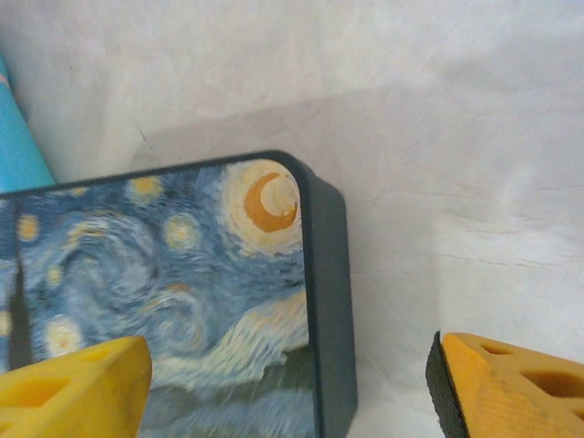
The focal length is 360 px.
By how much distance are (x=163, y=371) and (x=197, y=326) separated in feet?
0.078

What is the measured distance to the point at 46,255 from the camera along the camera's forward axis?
15.9 cm

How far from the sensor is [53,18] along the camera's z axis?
0.906ft

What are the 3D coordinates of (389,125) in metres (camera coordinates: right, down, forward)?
(0.052, -0.048, 0.182)

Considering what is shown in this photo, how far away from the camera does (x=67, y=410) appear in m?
0.061

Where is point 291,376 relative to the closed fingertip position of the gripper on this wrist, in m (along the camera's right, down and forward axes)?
(0.000, 0.016, 0.024)

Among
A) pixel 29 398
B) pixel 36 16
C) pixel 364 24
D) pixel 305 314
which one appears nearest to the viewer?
pixel 29 398

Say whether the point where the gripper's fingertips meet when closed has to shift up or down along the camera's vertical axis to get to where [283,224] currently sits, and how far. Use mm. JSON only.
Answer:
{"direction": "up", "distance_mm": 34}

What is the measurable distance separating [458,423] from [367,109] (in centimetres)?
14.7

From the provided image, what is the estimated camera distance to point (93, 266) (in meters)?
0.149

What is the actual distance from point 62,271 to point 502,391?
0.539ft

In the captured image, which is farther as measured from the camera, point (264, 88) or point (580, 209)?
point (264, 88)

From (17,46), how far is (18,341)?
253mm

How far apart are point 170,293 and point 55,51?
250 millimetres

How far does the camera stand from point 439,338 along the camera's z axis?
6.62 inches

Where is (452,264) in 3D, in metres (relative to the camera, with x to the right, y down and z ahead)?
(0.078, 0.021, 0.169)

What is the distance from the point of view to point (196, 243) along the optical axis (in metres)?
0.131

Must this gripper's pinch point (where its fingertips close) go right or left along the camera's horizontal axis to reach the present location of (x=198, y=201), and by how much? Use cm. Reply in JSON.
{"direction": "left", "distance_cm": 3.4}

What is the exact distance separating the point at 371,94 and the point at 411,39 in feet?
0.107

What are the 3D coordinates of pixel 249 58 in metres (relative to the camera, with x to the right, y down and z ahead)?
(-0.023, -0.096, 0.213)

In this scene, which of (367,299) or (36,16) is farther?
(36,16)

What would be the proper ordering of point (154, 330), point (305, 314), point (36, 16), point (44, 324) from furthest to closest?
point (36, 16)
point (44, 324)
point (154, 330)
point (305, 314)

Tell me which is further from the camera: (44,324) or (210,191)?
(44,324)

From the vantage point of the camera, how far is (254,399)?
12.1 cm

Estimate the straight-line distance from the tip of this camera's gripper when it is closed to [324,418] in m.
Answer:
0.036

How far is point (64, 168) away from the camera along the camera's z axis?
26.5 cm

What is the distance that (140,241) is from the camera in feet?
0.460
